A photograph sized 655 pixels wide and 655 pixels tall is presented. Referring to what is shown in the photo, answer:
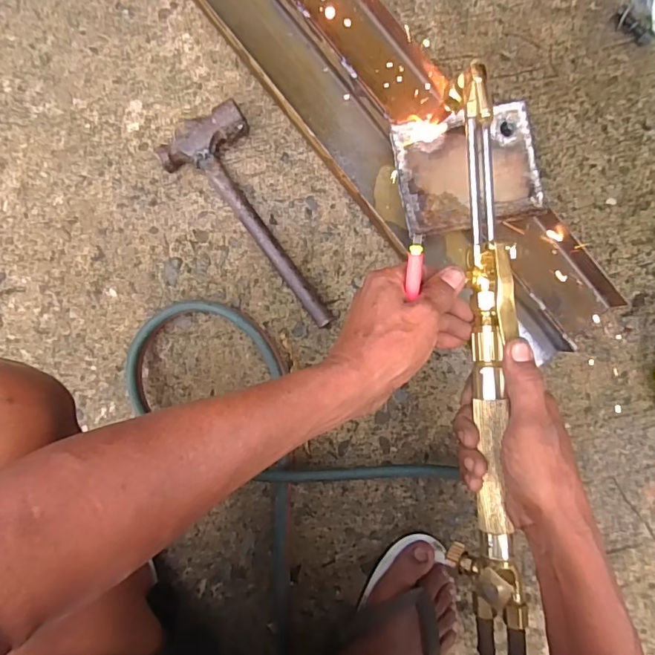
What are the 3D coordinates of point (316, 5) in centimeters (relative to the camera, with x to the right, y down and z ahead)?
(-1.2, -35.9, 53.7)

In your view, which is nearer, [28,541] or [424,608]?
[28,541]

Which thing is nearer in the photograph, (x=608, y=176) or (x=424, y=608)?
(x=424, y=608)

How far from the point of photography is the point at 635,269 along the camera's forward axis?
553 mm

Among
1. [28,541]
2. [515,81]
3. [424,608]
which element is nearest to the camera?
[28,541]

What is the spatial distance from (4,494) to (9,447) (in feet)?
0.181

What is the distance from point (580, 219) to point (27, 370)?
556mm

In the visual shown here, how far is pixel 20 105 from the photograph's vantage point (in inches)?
22.24

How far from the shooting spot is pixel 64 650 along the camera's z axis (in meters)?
0.285

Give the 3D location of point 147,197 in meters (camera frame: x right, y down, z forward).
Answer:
(-0.205, -0.147, 0.548)

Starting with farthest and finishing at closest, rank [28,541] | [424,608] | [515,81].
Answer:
[515,81] > [424,608] > [28,541]

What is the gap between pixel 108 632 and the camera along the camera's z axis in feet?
1.011

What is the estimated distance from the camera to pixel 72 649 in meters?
0.288

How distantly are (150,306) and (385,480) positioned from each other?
332 mm

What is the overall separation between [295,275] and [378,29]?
0.948 ft

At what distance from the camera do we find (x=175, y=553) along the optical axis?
547 millimetres

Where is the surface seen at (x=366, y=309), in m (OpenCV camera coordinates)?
(0.028, -0.013, 0.343)

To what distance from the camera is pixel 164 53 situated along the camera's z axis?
1.789ft

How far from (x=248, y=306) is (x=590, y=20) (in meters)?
0.509

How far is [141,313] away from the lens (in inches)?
21.87

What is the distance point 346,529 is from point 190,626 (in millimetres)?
207

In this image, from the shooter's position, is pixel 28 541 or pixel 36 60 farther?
pixel 36 60

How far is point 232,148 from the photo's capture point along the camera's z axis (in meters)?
0.543
